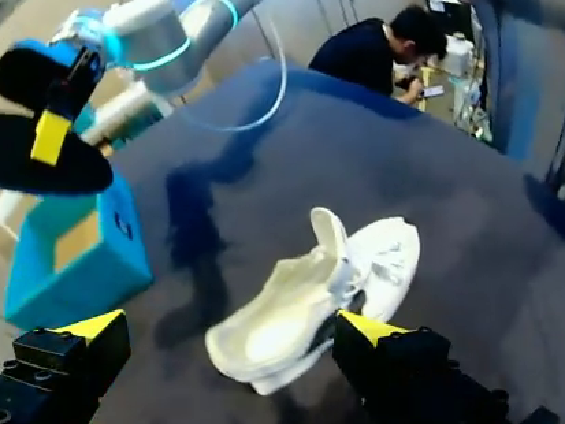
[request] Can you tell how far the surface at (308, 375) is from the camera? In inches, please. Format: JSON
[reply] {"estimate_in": 12.4}
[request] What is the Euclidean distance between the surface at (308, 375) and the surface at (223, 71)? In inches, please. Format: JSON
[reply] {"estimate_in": 88.5}
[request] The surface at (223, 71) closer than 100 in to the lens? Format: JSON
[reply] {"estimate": true}
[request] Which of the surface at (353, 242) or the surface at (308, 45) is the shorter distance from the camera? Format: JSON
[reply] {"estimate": "surface at (353, 242)"}
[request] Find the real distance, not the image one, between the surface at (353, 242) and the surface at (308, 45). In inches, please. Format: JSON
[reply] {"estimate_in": 90.3}
